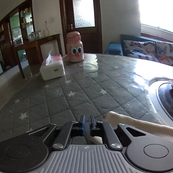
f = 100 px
1. The spot at pixel 88,64 — depth? Report lengths in meters. A rough figure will do. Tell me briefly.
The camera is 0.45 m from the spot at pixel 88,64.
2. Say the depth of the pink bottle located at 74,50. Report lengths in meters. A rough figure will do. Tell me briefly.
Roughly 0.45 m from the viewpoint.
3. need distance the tissue box located at 52,70 to the pink bottle located at 74,50
Report lengths in meters. A rough figure will do. Tell me briefly.
Estimated: 0.17 m.
4. Estimate the extra distance from the camera to the tissue box located at 52,70 compared with the spot at pixel 108,131. Report lengths in meters. A rough figure will do. Tell me briefly.
0.27 m.
5. What's the depth to the spot at pixel 27,30? Report lengths in meters. A rough figure will do. Tell me briefly.
About 2.25 m.
6. From where this photo was taken, how far away is the spot at pixel 4,78? Report lengths in meters. A rough figure will do. Tell me briefly.
It's roughly 2.35 m from the lens.
